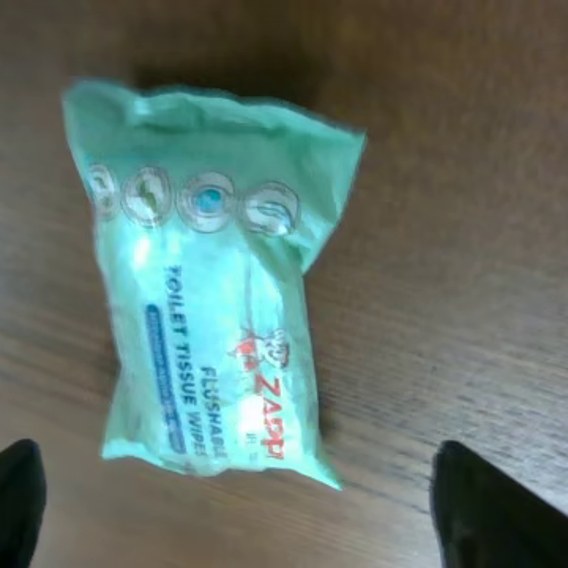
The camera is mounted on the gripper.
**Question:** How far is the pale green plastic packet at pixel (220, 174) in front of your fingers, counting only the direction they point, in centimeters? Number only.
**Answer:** 4.0

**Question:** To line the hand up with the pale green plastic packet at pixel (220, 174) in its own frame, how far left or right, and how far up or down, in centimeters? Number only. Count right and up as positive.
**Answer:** -0.2, 4.6

